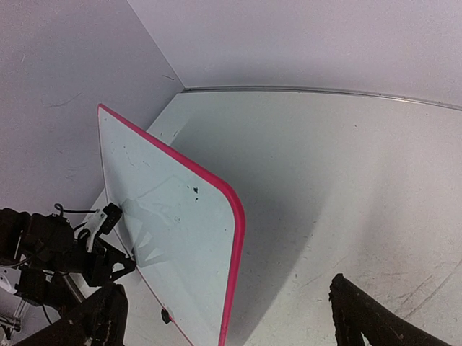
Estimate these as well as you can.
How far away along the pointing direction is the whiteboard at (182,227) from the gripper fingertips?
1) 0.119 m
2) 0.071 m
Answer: 1) 0.119 m
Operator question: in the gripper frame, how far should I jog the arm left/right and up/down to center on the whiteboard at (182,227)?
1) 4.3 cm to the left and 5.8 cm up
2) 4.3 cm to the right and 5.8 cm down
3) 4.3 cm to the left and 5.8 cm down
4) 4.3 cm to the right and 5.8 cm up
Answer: 3) 4.3 cm to the left and 5.8 cm down
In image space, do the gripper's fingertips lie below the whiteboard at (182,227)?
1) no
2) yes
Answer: 2) yes
